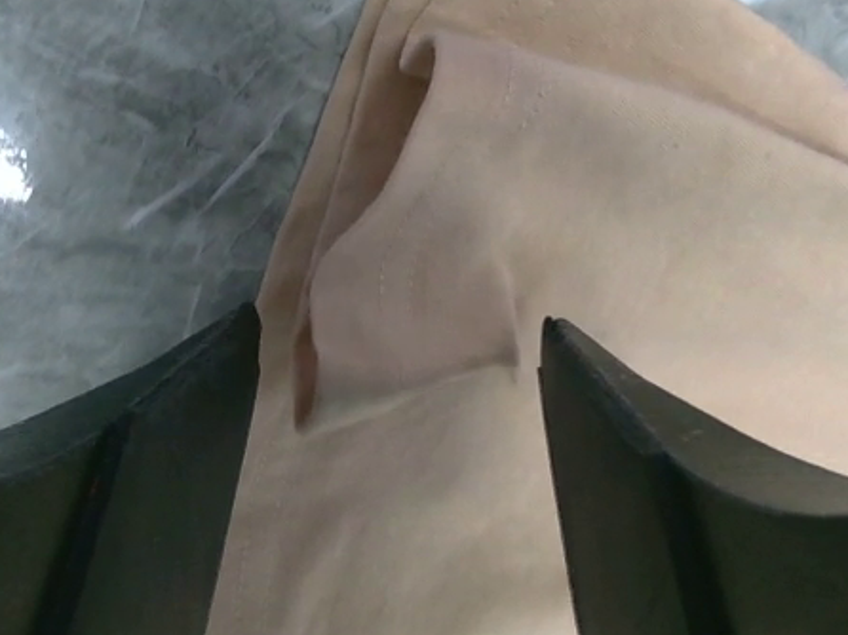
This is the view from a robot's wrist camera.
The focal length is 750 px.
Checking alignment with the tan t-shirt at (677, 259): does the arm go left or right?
right
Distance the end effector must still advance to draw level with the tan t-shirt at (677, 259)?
around 30 mm
